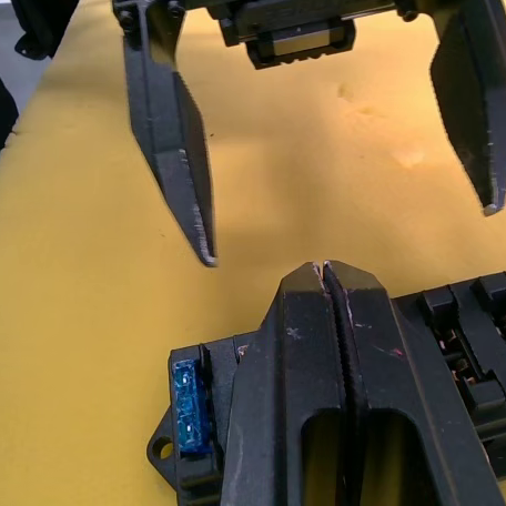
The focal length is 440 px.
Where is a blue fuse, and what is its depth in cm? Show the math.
Position in the image: (192, 416)
Edges: (188, 359), (195, 452)
Size in pixels = √((195 − 188)² + (452 − 359)²) = 93 px
Actual size ≈ 2.1 cm
Depth = focal length × actual size / size in pixels = 440 × 2.1 / 93 = 9.9 cm
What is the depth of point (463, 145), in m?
0.121
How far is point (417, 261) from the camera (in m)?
0.149
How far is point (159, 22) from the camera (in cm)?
11.7
